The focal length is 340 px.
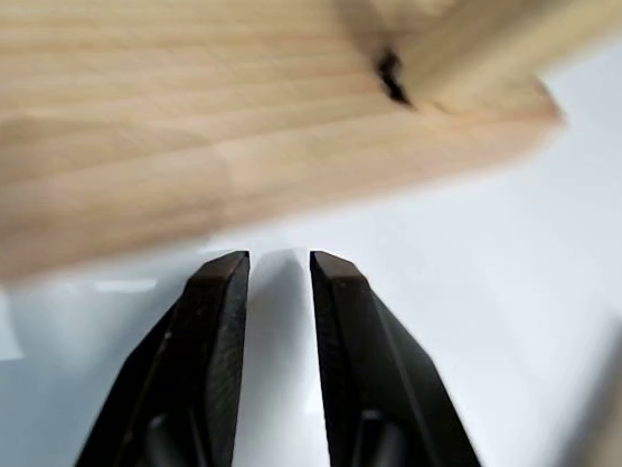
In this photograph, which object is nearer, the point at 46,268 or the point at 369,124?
the point at 46,268

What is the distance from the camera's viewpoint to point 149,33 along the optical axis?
4.05 inches

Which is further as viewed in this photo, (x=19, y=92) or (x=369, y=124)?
(x=369, y=124)

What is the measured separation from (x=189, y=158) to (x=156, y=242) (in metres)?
0.026

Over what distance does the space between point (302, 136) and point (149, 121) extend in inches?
1.81

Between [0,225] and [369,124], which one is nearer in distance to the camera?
[0,225]

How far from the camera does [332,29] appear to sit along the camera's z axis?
5.11 inches

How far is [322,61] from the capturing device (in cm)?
12.3

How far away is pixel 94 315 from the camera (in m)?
0.087

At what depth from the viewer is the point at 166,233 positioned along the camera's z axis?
0.096 m

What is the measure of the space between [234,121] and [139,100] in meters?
0.027

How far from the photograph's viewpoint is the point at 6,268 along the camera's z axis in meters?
0.079

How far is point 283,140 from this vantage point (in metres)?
0.109

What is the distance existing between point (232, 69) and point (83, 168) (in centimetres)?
5.4

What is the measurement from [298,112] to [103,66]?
0.058 m

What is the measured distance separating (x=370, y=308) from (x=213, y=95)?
7.9 cm

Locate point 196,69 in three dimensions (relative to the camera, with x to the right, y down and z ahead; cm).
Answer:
(-3.5, -5.0, 10.5)

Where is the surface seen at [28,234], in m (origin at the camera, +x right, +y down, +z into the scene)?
(-0.069, 0.000, 0.080)

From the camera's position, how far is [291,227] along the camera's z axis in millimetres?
118

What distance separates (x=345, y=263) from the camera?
0.087 meters

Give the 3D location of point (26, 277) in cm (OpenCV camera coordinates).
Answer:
(-7.2, 1.1, 8.2)
